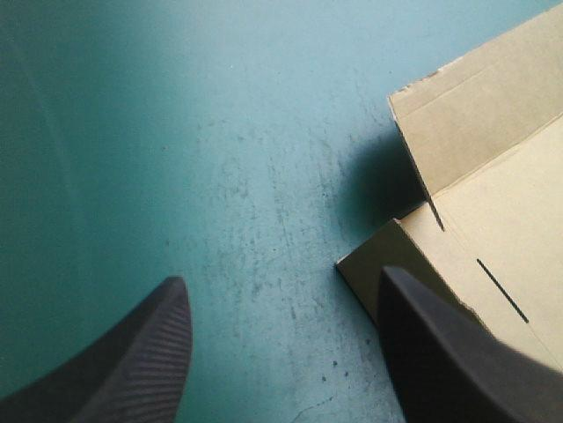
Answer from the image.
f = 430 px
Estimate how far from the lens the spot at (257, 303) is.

Roughly 33.0 cm from the viewpoint.

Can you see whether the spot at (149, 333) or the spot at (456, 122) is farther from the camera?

Farther: the spot at (456, 122)

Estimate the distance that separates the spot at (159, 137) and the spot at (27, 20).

Estimated: 16.9 cm.

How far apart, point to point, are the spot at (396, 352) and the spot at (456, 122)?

Approximately 31.7 cm.

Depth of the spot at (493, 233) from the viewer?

The depth is 37.6 cm.

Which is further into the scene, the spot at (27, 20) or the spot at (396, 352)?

The spot at (27, 20) is further.

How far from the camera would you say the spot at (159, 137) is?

Close to 37.1 cm.

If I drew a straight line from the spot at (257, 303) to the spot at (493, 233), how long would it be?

About 21.2 cm, straight-line.

